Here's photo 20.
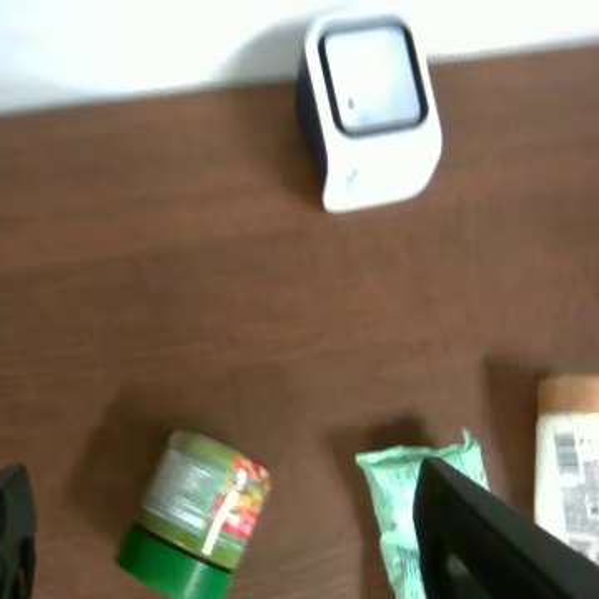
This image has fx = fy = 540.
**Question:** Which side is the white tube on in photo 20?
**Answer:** Right.

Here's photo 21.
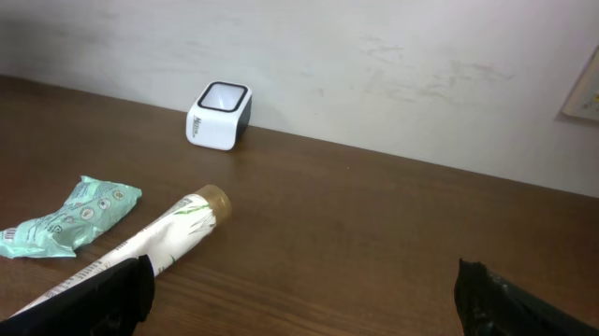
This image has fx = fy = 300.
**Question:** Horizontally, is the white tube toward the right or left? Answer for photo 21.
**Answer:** Left.

